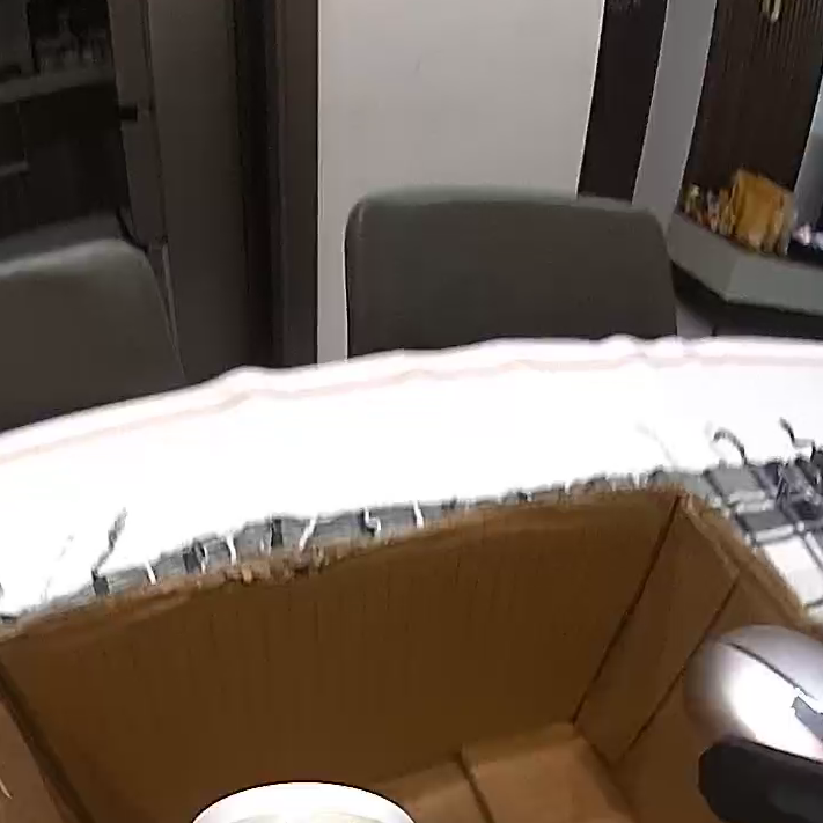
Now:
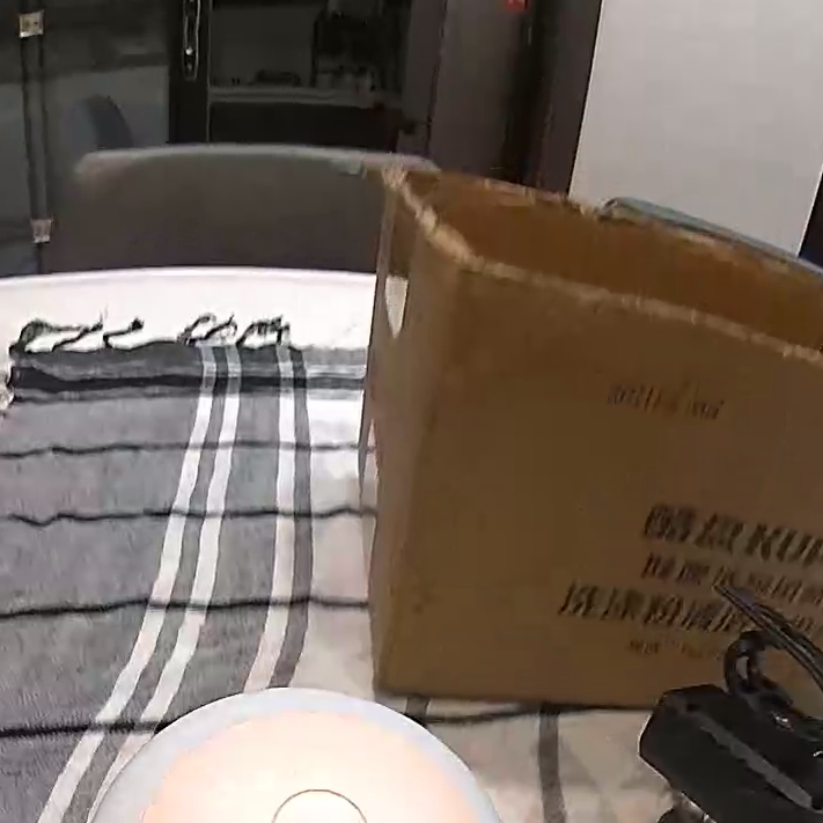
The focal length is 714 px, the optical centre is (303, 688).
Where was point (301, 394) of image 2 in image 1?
hidden
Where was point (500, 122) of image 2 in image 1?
[230, 80]
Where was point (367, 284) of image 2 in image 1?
[83, 437]
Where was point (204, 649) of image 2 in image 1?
out of view
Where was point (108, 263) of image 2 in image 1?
out of view
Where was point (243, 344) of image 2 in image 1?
out of view
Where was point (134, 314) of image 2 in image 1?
out of view
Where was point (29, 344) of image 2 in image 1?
out of view
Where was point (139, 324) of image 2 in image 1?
out of view
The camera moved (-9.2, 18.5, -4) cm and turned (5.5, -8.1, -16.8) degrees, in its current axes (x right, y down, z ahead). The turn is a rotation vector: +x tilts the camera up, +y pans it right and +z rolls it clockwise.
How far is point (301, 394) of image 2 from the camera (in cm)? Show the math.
In image 1: hidden, so can't triangulate
Estimated depth ≈ 39.1 cm
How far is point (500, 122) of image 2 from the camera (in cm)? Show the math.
In image 1: (230, 80)
Lens distortion: too large to triangulate
Estimated depth ≈ 114.8 cm
